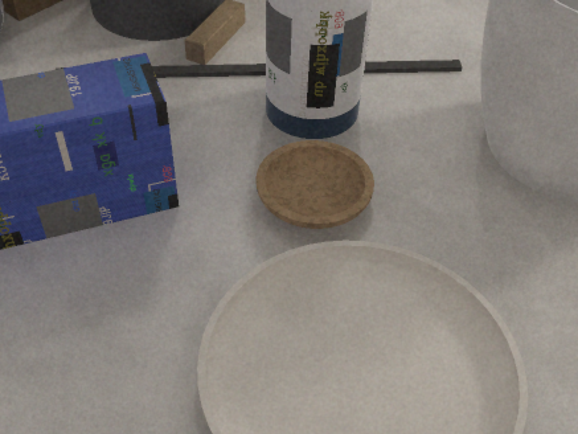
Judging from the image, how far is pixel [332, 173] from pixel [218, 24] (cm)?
14.3

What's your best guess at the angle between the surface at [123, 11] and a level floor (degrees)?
89

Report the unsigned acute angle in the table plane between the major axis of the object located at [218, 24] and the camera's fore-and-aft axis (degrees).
24

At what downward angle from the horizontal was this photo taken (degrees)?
47

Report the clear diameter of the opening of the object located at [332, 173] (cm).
5.3

